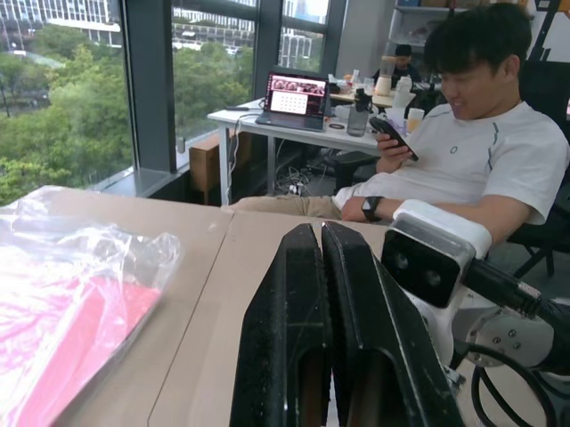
farther one between the spot at pixel (531,378) and the spot at pixel (301,294):
spot at pixel (531,378)
3D dist the spot at pixel (301,294) to the spot at pixel (58,356) (m):
0.37
viewer distance to the spot at pixel (443,240) (m):
0.17
the spot at pixel (256,112) distance from lens (m):
1.70
the spot at pixel (58,356) camera depth (m):
0.33
the spot at pixel (209,347) depth (m):
0.40
